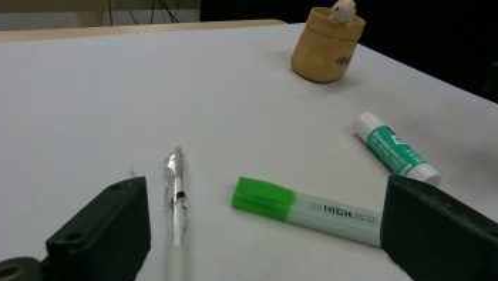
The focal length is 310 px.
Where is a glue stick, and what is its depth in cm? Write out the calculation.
Location: (406, 163)
Edges: (386, 163), (405, 142)
Apparent size = sqrt((405 - 386)**2 + (163 - 142)**2) = 28 px
True size ~ 2.4 cm
Depth = focal length * true size / apparent size = 310 * 2.4 / 28 = 26.6 cm
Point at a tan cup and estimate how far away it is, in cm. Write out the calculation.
Location: (329, 39)
Edges: (312, 80), (335, 24)
Apparent size = sqrt((335 - 312)**2 + (80 - 24)**2) = 61 px
True size ~ 7.1 cm
Depth = focal length * true size / apparent size = 310 * 7.1 / 61 = 36.1 cm
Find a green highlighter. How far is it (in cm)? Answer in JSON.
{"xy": [261, 197], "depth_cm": 20.9}
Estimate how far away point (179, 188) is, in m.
0.213
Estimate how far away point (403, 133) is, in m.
0.349
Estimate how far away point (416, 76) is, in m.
0.513
